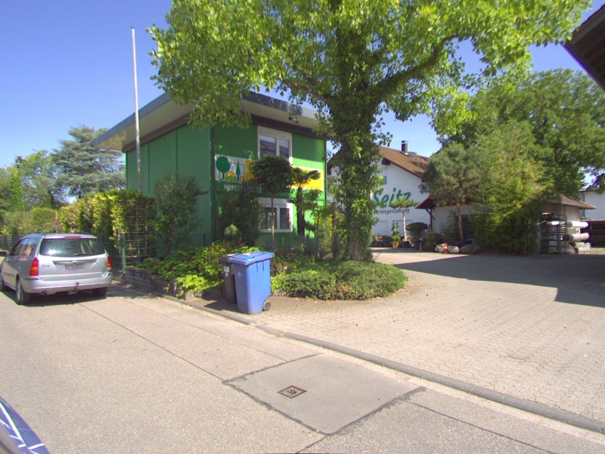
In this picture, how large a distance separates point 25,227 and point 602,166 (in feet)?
139

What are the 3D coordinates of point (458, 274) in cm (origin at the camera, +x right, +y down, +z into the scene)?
(537, 160, 1301)

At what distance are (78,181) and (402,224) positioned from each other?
150 feet

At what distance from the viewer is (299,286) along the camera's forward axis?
8095mm

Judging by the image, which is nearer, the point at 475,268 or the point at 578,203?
the point at 475,268

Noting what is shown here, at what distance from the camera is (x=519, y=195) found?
59.7 ft

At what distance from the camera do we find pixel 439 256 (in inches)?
818

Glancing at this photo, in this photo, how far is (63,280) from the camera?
23.2 ft

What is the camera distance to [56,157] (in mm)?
55673

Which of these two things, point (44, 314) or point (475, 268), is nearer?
point (44, 314)

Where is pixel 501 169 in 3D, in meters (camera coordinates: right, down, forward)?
(10.09, -2.82, 19.08)

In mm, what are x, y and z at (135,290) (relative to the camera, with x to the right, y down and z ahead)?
(-4629, 1709, 10486)

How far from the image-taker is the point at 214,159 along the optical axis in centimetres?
1360

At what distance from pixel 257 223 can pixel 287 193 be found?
1668mm

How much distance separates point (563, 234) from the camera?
21.4 metres

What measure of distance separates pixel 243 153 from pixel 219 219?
2773 millimetres

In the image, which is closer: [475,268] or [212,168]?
[212,168]

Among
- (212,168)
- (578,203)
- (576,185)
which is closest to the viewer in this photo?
(212,168)

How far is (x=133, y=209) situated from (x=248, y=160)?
4.63 metres

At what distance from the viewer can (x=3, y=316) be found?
7545 mm

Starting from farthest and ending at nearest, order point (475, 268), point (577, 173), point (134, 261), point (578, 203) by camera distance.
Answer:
point (577, 173)
point (578, 203)
point (475, 268)
point (134, 261)

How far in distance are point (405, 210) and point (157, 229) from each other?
67.5ft

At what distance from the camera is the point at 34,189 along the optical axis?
5734cm
